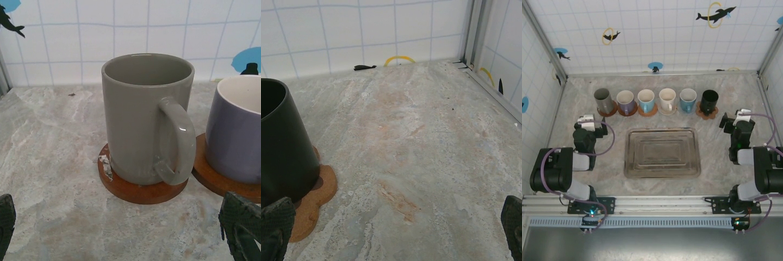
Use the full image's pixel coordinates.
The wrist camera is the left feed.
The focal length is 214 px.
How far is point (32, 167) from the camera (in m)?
0.27
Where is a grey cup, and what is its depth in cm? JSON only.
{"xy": [147, 117], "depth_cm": 17.0}
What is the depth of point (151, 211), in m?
0.21
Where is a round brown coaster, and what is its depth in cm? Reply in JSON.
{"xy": [128, 189], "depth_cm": 22.4}
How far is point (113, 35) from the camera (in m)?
0.44
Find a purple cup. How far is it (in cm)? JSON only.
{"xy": [248, 128], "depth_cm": 18.1}
